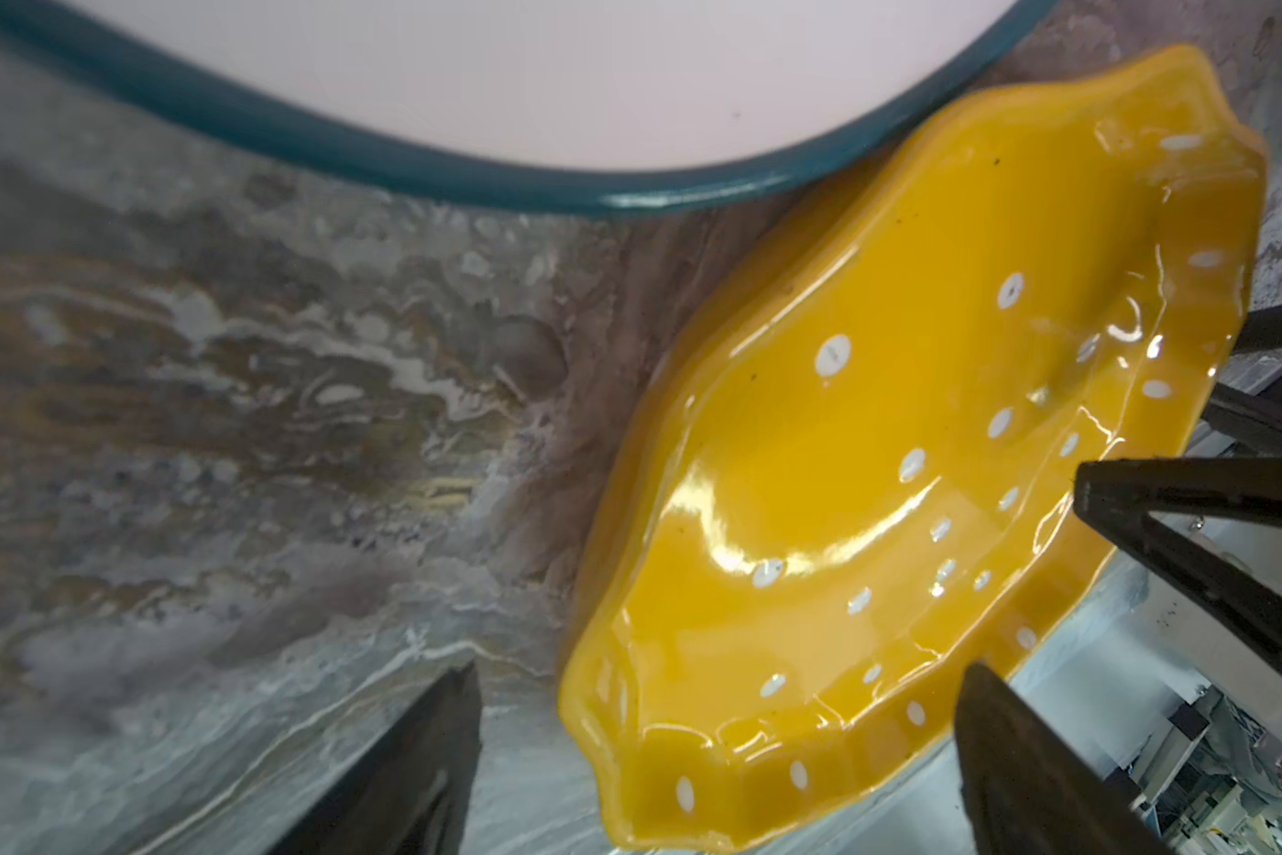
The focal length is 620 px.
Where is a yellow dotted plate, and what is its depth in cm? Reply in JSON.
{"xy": [978, 324], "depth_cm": 13.4}
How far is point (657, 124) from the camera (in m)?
0.069
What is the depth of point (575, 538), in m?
0.116
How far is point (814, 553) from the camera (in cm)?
14.5
